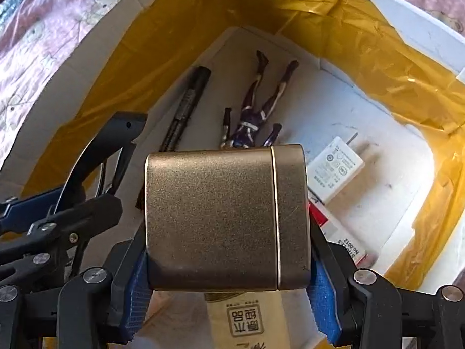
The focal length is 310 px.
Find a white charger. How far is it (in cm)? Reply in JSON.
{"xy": [334, 168], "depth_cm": 21.2}
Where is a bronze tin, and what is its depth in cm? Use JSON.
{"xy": [220, 220], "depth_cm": 9.2}
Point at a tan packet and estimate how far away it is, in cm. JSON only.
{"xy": [251, 331], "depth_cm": 18.4}
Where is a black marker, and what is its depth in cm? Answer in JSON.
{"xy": [188, 104], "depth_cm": 26.6}
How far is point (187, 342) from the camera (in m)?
0.212
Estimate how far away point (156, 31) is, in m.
0.217
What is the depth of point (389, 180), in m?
0.219
